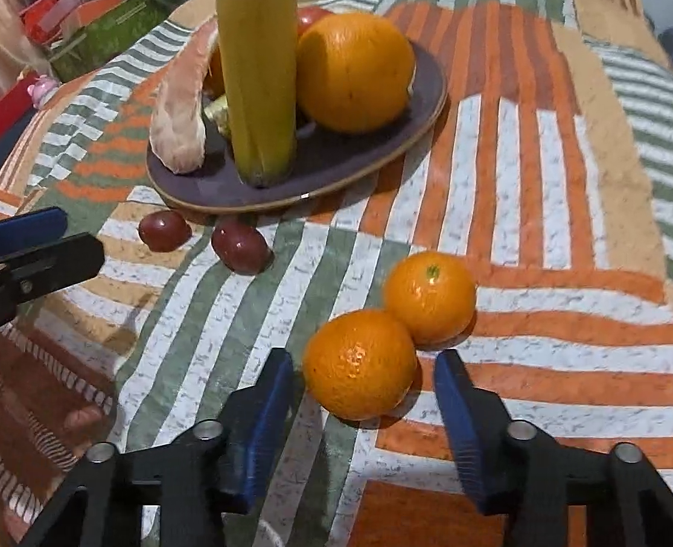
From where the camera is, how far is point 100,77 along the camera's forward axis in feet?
1.046

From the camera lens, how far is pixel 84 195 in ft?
0.761

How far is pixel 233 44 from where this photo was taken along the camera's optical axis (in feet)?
0.420

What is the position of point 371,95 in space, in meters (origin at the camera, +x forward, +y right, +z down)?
(0.159, 0.015, -0.083)

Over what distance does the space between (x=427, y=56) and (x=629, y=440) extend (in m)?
0.230

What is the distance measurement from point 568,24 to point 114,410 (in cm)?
45.6

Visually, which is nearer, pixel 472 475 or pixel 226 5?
pixel 472 475

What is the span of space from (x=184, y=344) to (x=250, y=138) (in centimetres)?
9.6

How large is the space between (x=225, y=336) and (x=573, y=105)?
234 mm

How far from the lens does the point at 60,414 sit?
0.423 feet

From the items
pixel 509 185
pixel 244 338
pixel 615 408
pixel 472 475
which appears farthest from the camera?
pixel 509 185

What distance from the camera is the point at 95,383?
13.6cm

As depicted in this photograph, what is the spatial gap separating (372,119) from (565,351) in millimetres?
134

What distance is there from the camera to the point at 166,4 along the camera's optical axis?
3.890 feet

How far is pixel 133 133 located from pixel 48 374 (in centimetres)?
20.0

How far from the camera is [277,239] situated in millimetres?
168

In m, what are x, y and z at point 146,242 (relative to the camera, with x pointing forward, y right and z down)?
(0.176, -0.099, -0.016)

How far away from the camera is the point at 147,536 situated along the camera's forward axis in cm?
9.7

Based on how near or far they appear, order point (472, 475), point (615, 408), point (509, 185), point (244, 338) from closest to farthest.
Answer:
point (472, 475) → point (615, 408) → point (244, 338) → point (509, 185)

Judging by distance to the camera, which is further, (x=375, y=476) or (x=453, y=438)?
(x=375, y=476)

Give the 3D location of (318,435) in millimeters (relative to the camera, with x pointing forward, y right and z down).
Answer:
(124, -7, 57)

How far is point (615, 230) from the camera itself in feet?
0.447

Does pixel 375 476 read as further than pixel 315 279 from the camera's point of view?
No
